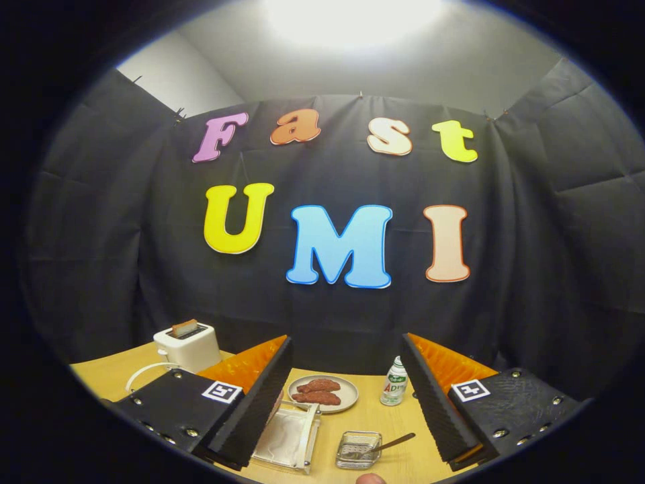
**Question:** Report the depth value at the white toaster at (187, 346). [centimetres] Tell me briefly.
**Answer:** Estimated at 46.2 cm.

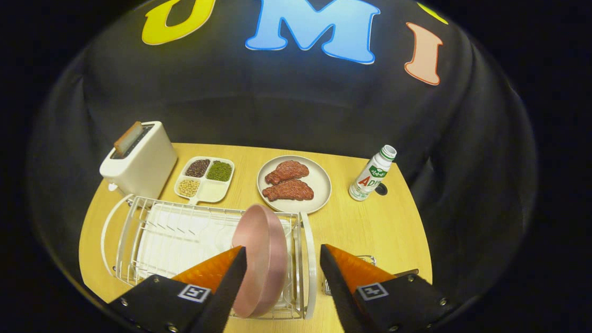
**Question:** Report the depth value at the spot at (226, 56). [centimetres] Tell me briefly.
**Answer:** Estimated at 34.6 cm.

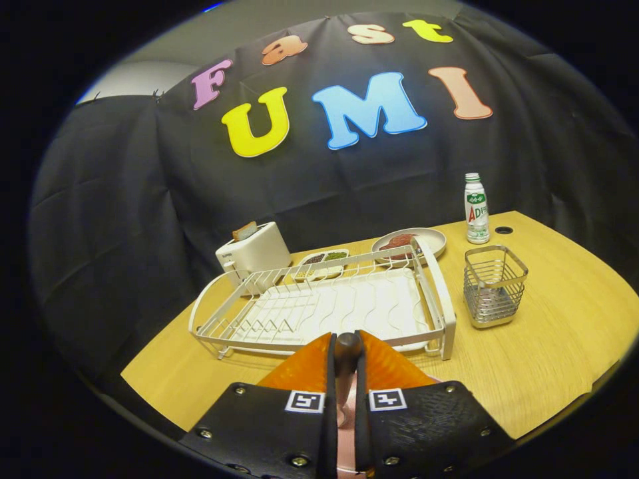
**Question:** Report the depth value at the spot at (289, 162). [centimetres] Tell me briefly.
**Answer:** Estimated at 72.1 cm.

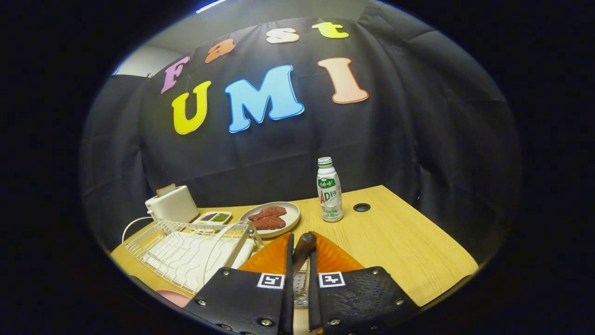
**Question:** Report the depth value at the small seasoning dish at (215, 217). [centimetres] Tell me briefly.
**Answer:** Estimated at 48.8 cm.

